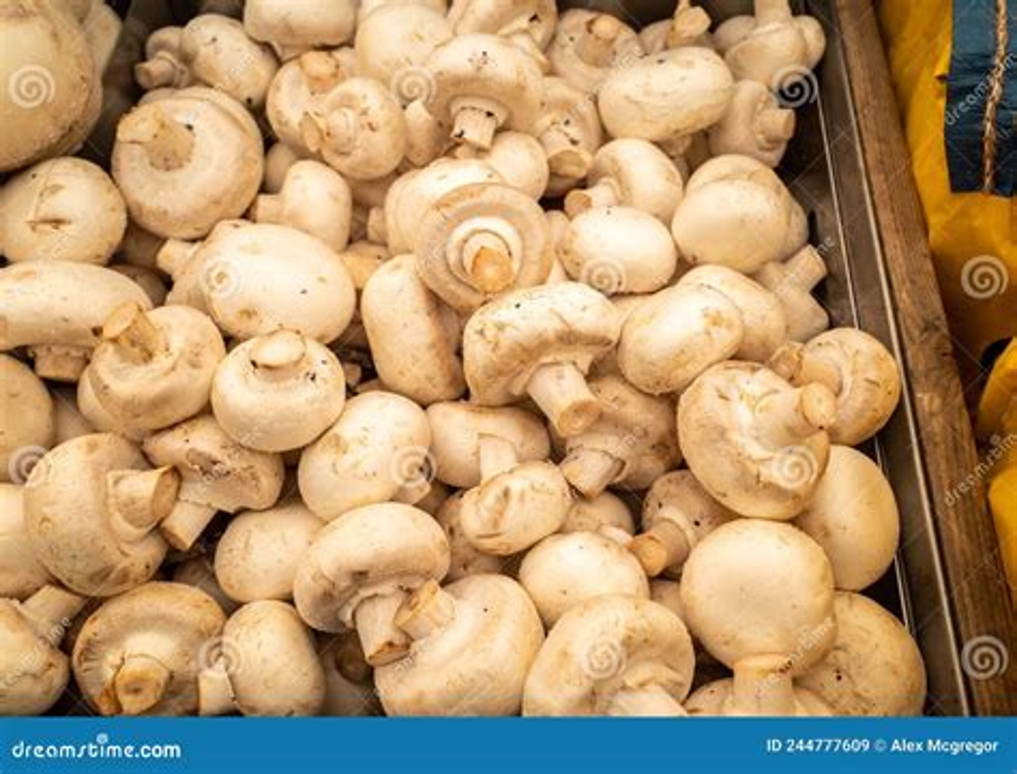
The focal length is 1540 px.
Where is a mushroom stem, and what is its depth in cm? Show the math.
Pixel: (157, 138)
Edge pixels: (125, 116), (189, 157)
Span in pixels = sqrt((189 - 125)^2 + (157 - 116)^2) = 76 px
Physical span ≈ 2.2 cm
Distance = focal length * physical span / span in pixels = 1540 * 2.2 / 76 = 44.6 cm
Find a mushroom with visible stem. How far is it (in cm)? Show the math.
Pixel: (262, 281)
Edge pixels: (159, 260), (355, 301)
Span in pixels = sqrt((355 - 159)^2 + (301 - 260)^2) = 200 px
Physical span ≈ 5.5 cm
Distance = focal length * physical span / span in pixels = 1540 * 5.5 / 200 = 42.4 cm
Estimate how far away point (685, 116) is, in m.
0.48
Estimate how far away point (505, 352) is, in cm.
40.2
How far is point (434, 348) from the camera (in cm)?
42.4
